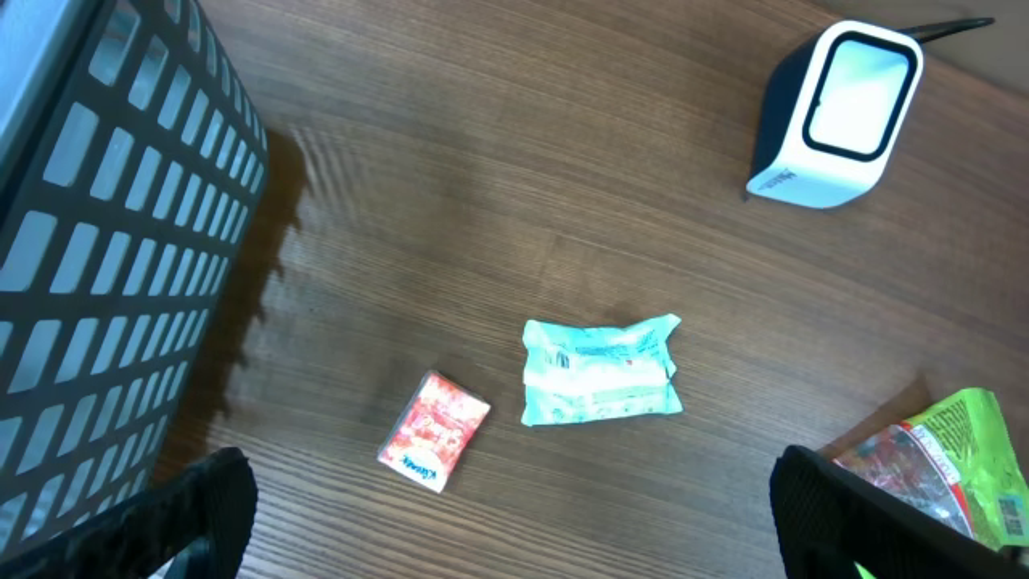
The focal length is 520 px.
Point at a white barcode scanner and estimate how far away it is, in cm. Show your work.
Position in the image: (844, 81)
Edge pixels: (796, 51), (899, 126)
Size in pixels = √((899 - 796)² + (126 - 51)²) = 127 px
Physical size ≈ 9.6 cm
Depth = focal length × physical size / size in pixels = 520 × 9.6 / 127 = 39.3 cm
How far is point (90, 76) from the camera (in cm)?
16.4
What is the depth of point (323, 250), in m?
0.397
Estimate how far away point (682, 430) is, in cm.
43.3
